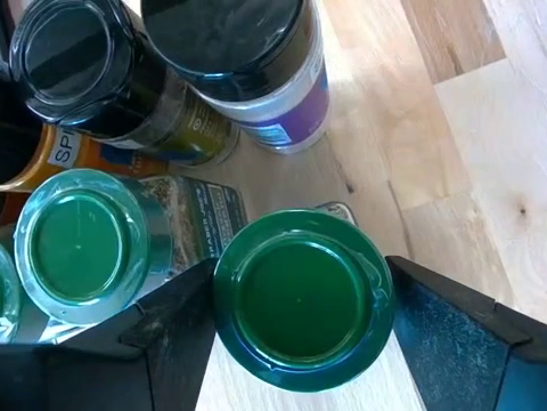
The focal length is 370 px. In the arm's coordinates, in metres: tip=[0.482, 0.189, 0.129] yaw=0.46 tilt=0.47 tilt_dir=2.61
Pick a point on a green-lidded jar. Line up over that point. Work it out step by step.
Green-lidded jar: pixel (302, 298)
Going straight down, the gripper lands at: (305, 273)
Error right in the picture ~ 0.004 m
Error up in the picture ~ -0.003 m
Picture right, in the arm's axes = (cos(yaw), sin(yaw)) = (cos(0.46), sin(0.46)) = (0.896, 0.444)
Picture up, in the arm's axes = (-sin(yaw), cos(yaw)) = (-0.444, 0.896)
Move = error right * picture right + error up * picture up = 0.004 * (0.896, 0.444) + (-0.003) * (-0.444, 0.896) = (0.005, -0.001) m
New position = tip + move = (0.482, 0.189) + (0.005, -0.001) = (0.487, 0.188) m
Distance to move = sqrt(0.005**2 + (-0.001)**2) = 0.005 m
Already lined up (within 0.02 m)? 0.005 < 0.02, so yes
